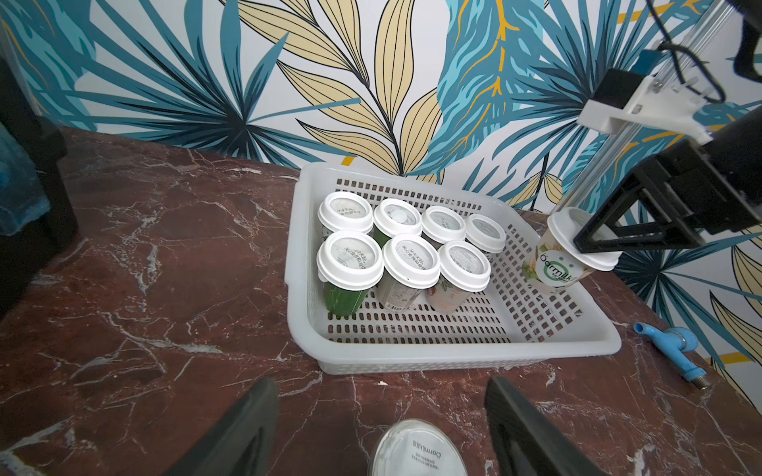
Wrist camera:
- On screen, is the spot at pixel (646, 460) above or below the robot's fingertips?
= below
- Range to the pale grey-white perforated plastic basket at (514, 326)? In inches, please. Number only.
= 15.2
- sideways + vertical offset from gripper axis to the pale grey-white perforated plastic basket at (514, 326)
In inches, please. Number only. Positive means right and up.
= [7.6, -7.7]
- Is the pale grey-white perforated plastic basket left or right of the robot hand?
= right
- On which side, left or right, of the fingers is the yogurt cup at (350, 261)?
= left
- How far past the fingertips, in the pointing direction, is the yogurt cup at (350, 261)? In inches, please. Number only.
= 7.1
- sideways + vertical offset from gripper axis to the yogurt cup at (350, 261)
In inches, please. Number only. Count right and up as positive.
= [-1.2, -2.5]
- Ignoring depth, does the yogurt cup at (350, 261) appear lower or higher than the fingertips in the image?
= higher
